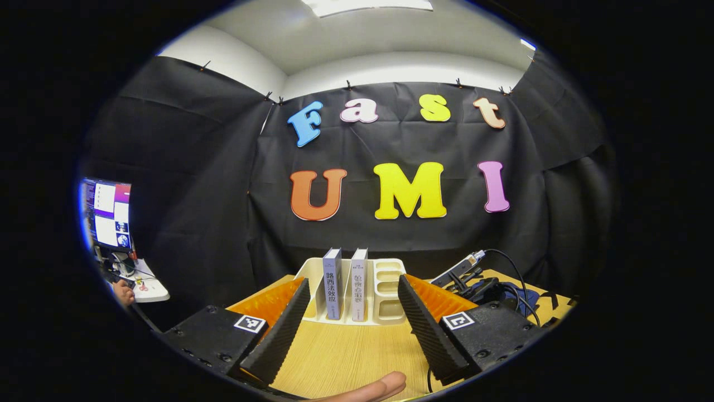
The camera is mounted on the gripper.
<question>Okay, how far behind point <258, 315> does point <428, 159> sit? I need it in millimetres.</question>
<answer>717</answer>
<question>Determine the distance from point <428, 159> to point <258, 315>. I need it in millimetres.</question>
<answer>886</answer>
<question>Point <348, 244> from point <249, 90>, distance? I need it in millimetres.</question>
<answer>1337</answer>
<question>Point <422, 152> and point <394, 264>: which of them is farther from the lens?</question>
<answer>point <422, 152></answer>
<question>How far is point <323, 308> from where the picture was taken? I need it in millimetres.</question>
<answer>419</answer>
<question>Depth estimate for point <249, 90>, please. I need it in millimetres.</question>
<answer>822</answer>
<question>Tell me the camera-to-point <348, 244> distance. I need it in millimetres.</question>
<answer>782</answer>
